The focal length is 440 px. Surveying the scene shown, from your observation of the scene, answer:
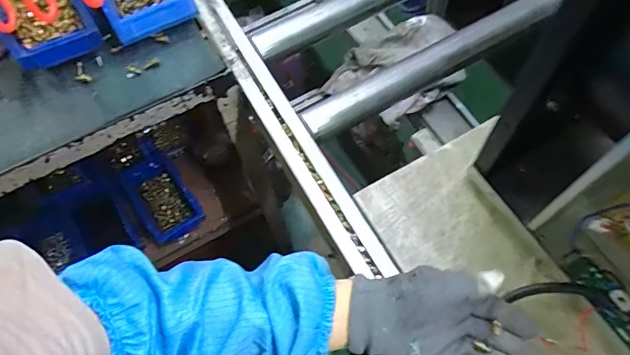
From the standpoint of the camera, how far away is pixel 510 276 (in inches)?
17.56

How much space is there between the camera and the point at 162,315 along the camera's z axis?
1.061 ft

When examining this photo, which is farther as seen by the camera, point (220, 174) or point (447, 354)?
point (220, 174)

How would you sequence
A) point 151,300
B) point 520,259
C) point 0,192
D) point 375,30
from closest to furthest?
1. point 151,300
2. point 520,259
3. point 0,192
4. point 375,30

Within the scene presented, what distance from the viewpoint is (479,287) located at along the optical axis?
352 mm

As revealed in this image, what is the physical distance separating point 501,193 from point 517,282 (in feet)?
0.355

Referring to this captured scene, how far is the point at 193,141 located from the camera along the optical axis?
3.048 ft

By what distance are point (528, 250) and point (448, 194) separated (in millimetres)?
97

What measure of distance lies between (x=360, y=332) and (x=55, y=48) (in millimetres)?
499

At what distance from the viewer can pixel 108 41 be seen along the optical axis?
0.574 meters

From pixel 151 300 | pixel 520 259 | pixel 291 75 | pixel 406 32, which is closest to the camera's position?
pixel 151 300

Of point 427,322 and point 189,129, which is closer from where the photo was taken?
point 427,322

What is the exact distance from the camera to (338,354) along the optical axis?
526 mm

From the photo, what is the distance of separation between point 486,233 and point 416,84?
0.232 m

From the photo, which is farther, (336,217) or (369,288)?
(336,217)

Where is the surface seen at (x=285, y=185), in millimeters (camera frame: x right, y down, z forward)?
(-61, 17, 904)

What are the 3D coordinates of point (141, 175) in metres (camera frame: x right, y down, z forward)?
(-0.362, -0.003, 0.920)

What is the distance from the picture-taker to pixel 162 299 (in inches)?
12.84

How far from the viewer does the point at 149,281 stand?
33.5cm

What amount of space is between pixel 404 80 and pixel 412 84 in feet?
0.046

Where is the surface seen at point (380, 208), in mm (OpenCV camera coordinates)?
(72, 35, 487)

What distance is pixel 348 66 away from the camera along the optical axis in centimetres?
86.8

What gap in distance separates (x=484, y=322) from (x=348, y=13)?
473 millimetres
